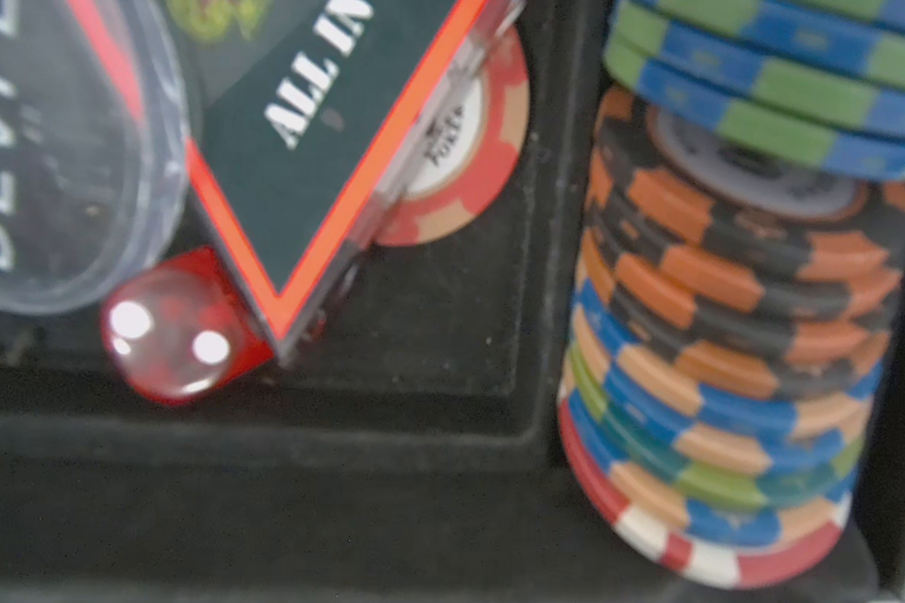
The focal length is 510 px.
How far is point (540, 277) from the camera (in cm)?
8.3
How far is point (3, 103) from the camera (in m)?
0.073
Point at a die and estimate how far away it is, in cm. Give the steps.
Position in the image: (179, 336)
Endpoints: (145, 273), (210, 389)
Span in pixels = sqrt((210 - 145)^2 + (389 - 273)^2) = 133 px
Actual span ≈ 1.9 cm
Distance from the camera = focal length * actual span / span in pixels = 510 * 1.9 / 133 = 7.3 cm
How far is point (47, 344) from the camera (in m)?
0.087
